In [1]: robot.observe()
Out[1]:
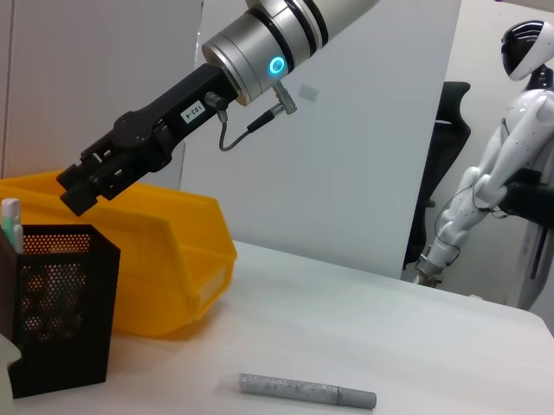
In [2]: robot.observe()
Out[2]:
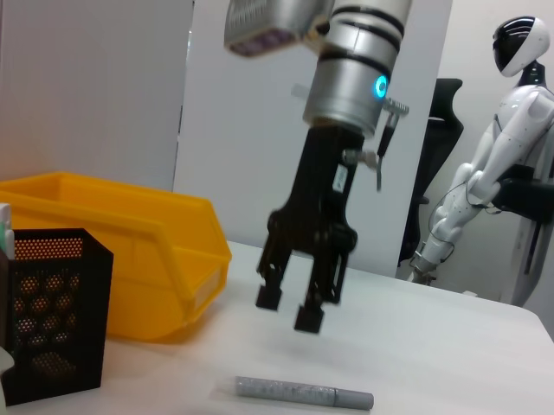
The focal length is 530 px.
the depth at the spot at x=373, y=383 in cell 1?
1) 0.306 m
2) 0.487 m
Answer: 2
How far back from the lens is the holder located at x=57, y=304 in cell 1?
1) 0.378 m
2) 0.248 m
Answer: 1
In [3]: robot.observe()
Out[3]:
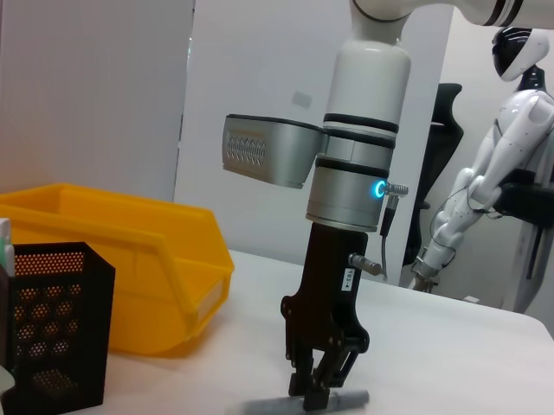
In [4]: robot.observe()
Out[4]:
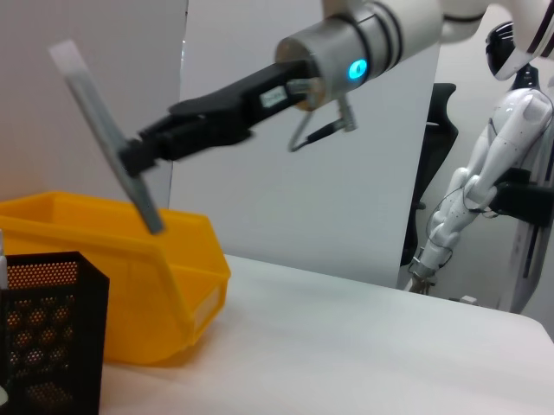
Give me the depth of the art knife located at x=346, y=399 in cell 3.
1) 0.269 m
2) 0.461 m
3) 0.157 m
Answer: 2
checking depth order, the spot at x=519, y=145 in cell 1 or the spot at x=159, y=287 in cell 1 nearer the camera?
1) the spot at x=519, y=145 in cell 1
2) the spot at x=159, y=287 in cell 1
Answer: 2
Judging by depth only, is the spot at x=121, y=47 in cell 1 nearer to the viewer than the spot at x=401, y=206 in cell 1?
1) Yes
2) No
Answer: 1
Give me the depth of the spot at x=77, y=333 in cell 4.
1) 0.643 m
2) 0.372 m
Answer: 2
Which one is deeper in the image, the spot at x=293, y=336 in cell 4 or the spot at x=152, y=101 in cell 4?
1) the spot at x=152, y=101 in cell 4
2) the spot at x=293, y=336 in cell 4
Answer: 1
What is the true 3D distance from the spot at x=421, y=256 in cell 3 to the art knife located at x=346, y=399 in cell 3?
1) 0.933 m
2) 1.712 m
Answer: 2
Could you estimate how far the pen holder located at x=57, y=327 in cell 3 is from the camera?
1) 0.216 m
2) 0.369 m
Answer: 2
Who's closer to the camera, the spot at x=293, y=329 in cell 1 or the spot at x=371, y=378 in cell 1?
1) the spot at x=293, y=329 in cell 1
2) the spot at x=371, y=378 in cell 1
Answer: 2
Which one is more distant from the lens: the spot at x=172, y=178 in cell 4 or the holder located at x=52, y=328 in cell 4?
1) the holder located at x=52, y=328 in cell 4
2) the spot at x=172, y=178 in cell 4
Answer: 2
